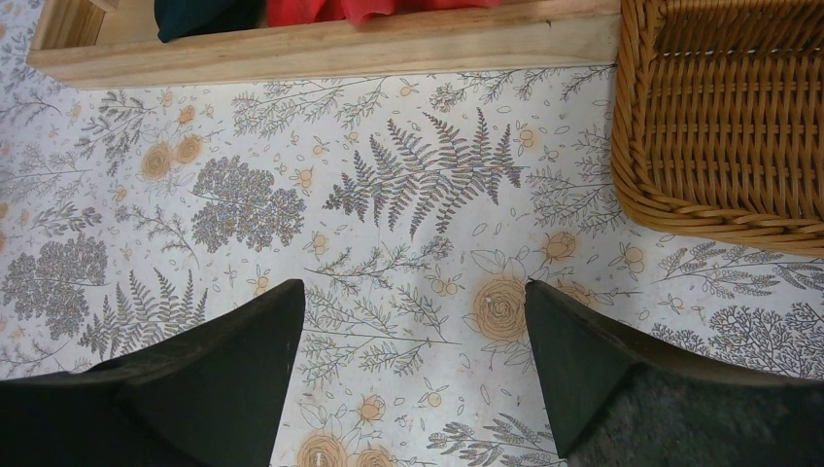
remaining TCP advance to the wicker basket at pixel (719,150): 120 millimeters.
side offset from the jaws to the wicker basket: Right 183 millimeters.
